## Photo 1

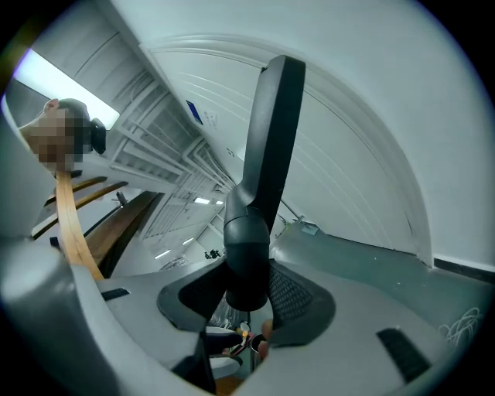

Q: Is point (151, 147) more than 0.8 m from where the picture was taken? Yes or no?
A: Yes
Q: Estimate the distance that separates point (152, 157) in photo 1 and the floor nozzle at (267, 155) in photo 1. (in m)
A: 2.0 m
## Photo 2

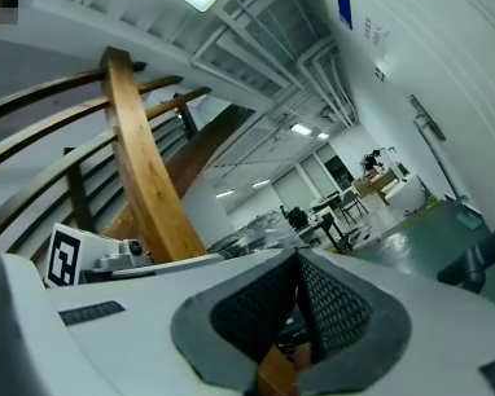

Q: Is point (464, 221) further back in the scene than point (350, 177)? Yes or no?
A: No
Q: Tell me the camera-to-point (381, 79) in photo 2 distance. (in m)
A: 1.1 m
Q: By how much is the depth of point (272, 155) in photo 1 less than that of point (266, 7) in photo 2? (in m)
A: 1.0 m
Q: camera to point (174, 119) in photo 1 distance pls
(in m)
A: 1.4 m
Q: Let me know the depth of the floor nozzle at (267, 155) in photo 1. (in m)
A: 0.1 m
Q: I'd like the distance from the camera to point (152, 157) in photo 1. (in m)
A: 1.4 m
